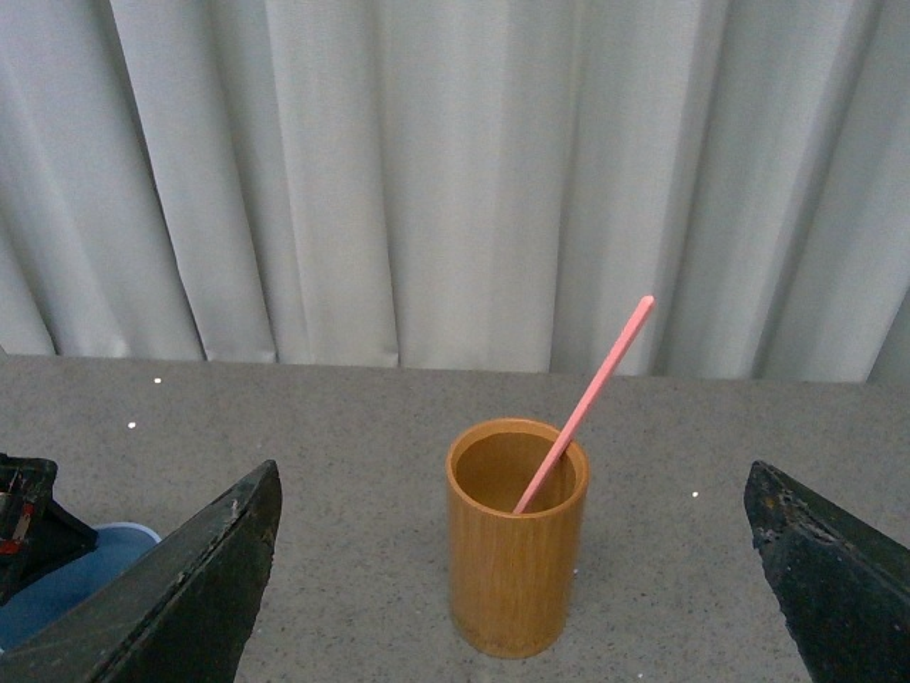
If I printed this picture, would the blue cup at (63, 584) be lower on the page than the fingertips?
yes
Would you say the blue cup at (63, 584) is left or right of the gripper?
left
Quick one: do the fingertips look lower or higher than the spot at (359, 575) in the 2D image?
higher
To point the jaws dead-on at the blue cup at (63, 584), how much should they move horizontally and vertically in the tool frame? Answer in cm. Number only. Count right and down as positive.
[-23.0, 20.4]
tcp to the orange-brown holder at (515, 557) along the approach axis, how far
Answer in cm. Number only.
13.1
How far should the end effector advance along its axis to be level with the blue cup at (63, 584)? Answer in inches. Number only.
5.1
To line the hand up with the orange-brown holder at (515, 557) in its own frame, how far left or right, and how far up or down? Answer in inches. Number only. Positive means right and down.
[0.9, 7.1]
